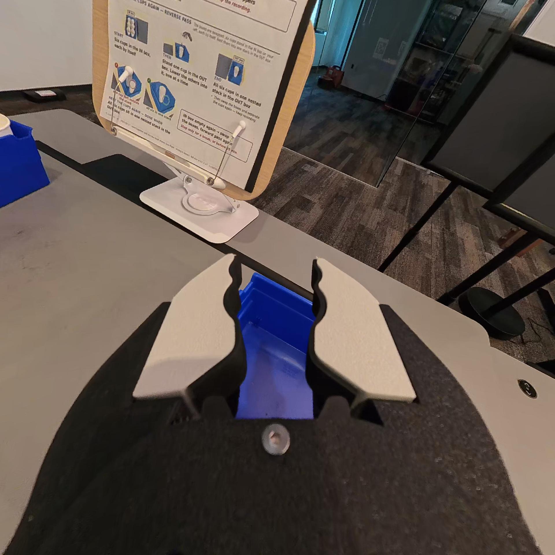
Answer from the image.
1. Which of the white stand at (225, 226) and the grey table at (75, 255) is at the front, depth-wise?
The grey table.
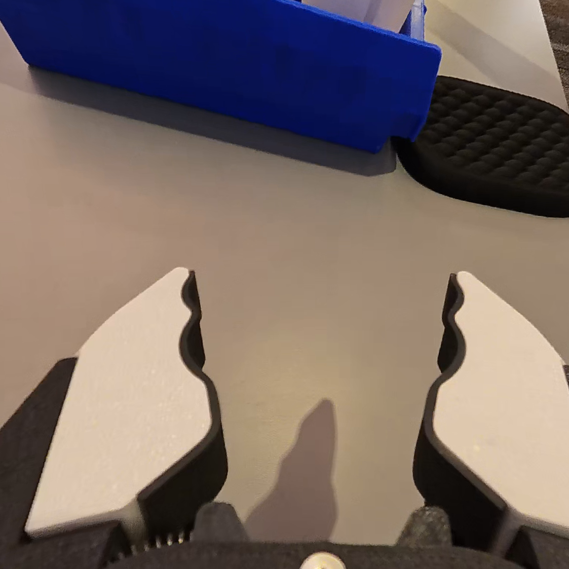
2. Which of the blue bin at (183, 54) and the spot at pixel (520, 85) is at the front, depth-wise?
The blue bin at (183, 54).
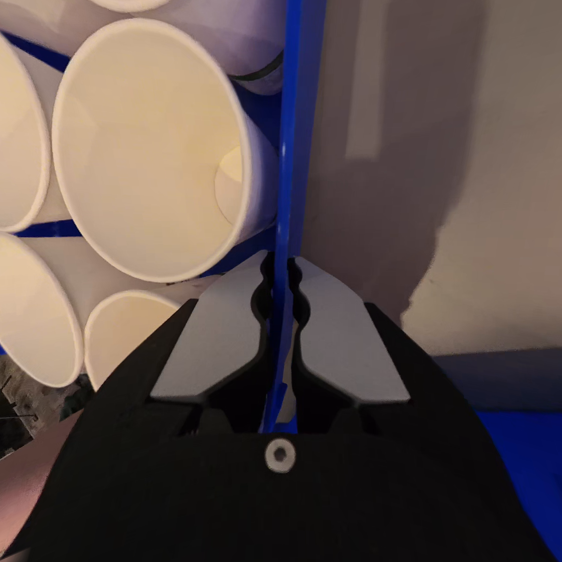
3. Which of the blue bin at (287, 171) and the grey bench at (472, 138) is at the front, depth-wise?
The blue bin.
